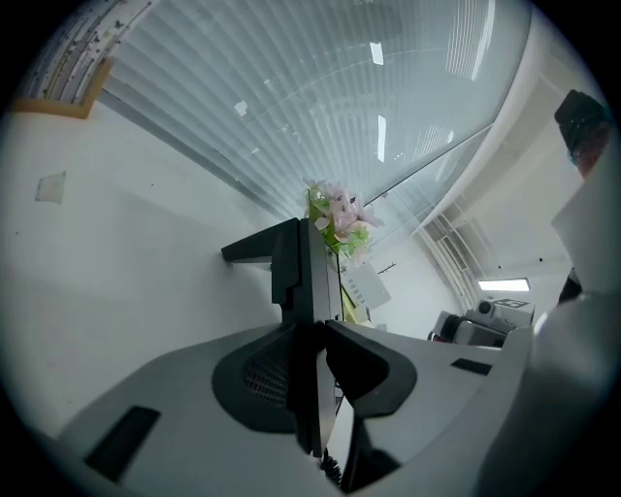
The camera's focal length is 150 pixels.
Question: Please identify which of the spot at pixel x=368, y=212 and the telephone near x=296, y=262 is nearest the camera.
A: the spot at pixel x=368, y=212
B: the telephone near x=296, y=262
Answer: B: the telephone near x=296, y=262

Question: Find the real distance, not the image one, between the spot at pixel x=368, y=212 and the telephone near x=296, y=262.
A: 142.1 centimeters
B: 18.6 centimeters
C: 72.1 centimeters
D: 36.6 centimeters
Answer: B: 18.6 centimeters

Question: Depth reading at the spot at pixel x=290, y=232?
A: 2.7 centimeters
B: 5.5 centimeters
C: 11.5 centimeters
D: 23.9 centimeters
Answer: C: 11.5 centimeters

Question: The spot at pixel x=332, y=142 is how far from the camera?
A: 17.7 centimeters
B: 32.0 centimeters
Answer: B: 32.0 centimeters

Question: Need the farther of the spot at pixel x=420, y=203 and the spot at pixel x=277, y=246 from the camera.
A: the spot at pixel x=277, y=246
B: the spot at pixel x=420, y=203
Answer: B: the spot at pixel x=420, y=203

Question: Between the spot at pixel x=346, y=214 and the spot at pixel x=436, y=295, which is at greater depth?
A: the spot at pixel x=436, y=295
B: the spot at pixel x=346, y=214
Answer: A: the spot at pixel x=436, y=295

